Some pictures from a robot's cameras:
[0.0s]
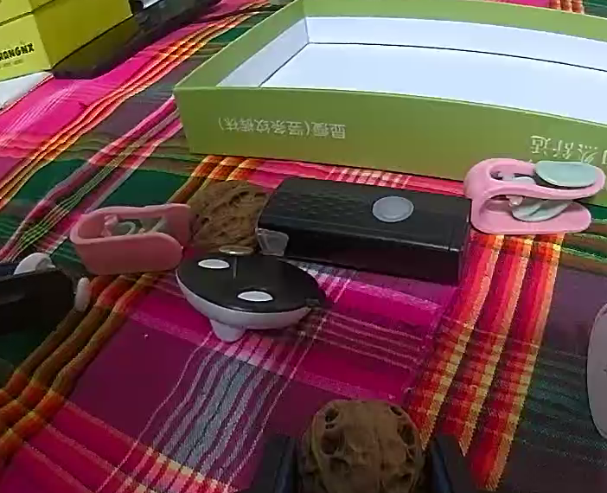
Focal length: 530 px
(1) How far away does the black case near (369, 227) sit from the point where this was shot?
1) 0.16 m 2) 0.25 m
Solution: 1)
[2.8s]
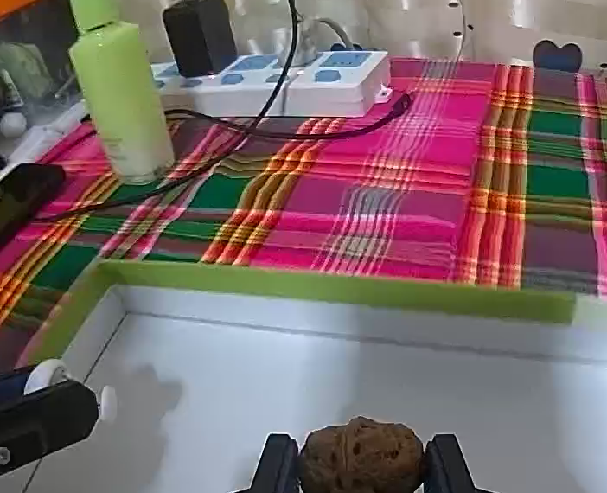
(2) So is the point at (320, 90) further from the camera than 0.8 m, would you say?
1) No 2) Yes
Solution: 1)
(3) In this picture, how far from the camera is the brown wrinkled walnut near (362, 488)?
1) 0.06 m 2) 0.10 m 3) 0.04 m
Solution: 2)
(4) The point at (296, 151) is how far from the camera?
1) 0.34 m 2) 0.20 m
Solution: 1)
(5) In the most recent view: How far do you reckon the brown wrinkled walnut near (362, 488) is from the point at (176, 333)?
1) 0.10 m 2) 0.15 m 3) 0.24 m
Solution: 2)
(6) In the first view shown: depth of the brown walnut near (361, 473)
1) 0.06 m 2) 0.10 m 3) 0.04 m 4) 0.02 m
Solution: 2)
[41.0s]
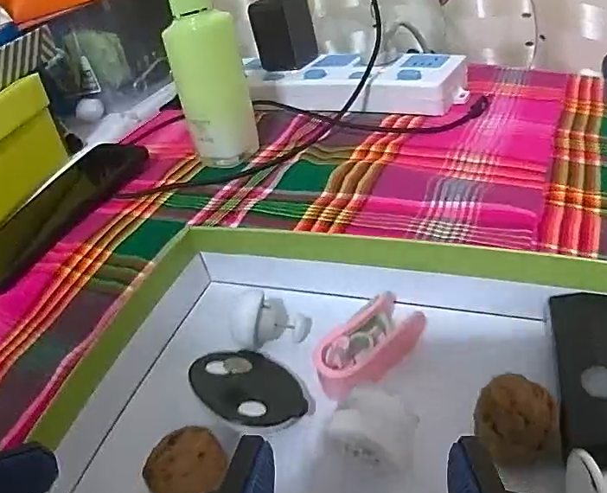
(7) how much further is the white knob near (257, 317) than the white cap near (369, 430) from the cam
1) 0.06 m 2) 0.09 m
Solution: 1)
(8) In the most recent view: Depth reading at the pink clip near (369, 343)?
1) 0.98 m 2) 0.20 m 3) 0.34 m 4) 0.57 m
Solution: 2)
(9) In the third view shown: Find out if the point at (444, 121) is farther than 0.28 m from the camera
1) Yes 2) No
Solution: 1)
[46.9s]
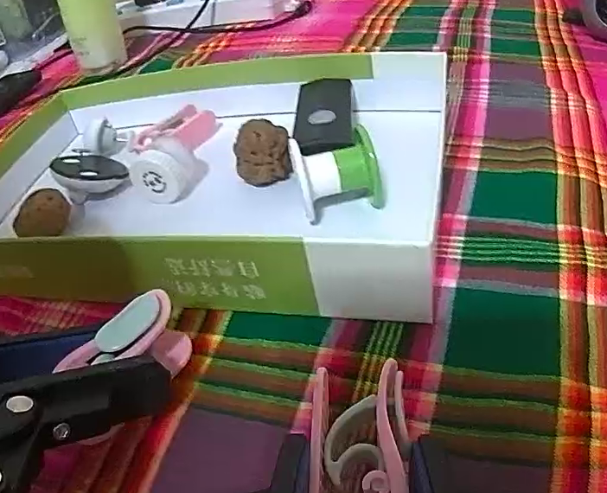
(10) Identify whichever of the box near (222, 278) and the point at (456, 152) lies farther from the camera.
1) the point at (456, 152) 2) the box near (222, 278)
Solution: 1)
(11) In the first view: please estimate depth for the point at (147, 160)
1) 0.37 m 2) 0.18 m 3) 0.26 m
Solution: 3)
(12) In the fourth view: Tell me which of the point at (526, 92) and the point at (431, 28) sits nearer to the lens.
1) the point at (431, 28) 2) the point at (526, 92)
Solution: 2)
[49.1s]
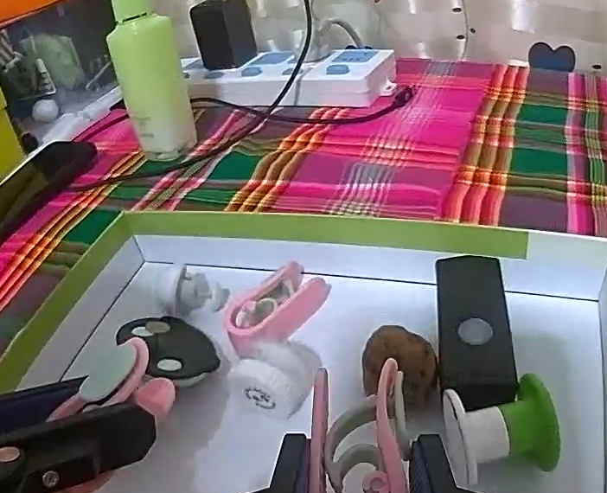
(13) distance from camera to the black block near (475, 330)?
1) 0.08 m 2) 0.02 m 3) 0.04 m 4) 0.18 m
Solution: 4)
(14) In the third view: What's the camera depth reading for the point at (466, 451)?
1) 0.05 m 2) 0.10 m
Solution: 2)
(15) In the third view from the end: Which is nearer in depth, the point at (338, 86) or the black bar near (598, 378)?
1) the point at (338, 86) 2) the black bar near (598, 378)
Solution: 2)
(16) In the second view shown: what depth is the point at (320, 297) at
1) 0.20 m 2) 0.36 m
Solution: 1)
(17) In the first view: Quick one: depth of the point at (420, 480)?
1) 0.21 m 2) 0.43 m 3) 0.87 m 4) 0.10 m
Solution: 4)
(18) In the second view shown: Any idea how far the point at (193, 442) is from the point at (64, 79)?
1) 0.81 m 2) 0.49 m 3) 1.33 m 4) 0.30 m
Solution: 2)
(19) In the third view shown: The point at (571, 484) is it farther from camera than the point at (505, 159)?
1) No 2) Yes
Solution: 1)
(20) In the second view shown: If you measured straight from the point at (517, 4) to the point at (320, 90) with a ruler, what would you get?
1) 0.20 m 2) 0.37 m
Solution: 1)
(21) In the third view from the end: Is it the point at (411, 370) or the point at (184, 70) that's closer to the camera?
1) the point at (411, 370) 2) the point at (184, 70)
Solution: 1)
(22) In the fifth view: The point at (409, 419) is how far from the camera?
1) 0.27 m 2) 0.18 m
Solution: 2)
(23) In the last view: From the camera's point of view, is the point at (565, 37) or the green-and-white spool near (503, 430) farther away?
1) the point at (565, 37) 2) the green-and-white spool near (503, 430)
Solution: 1)
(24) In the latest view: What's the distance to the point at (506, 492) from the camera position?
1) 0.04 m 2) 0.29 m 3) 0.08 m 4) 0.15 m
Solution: 4)
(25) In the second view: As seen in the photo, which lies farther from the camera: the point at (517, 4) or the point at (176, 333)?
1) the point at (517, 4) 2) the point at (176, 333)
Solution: 1)
